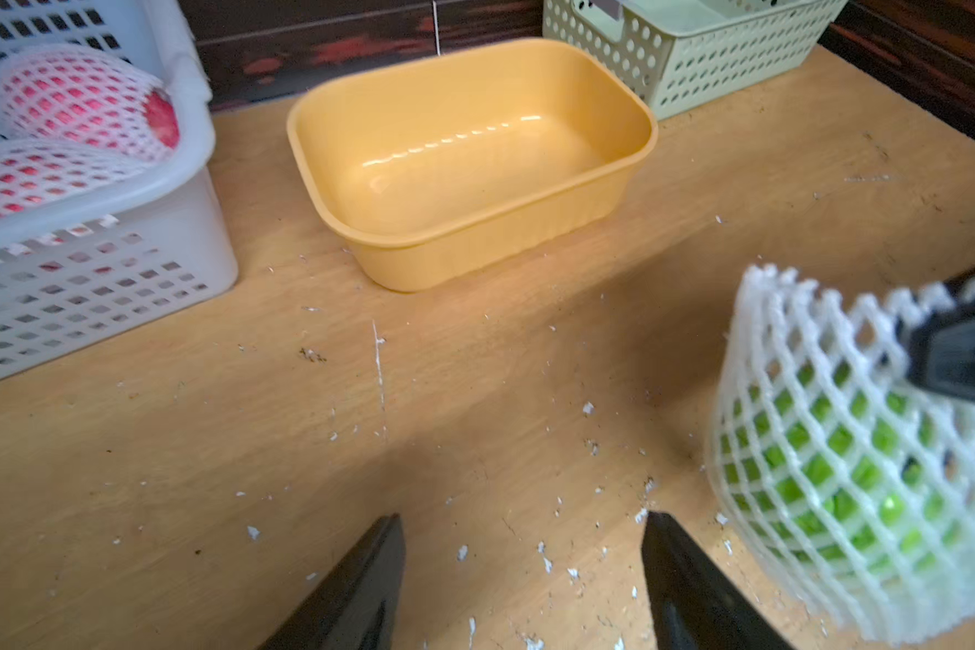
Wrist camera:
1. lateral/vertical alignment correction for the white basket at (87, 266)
left 207 mm, up 31 mm
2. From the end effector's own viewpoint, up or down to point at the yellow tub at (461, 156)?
up
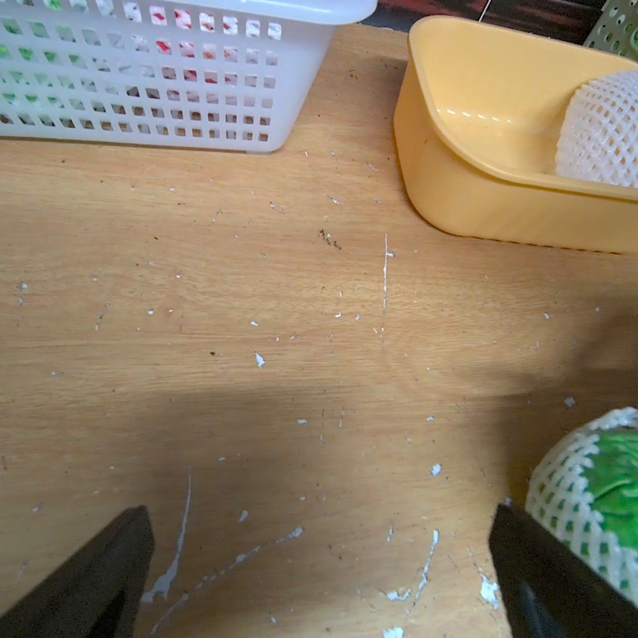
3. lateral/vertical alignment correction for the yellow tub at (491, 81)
right 148 mm, up 122 mm
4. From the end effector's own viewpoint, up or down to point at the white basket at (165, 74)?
up
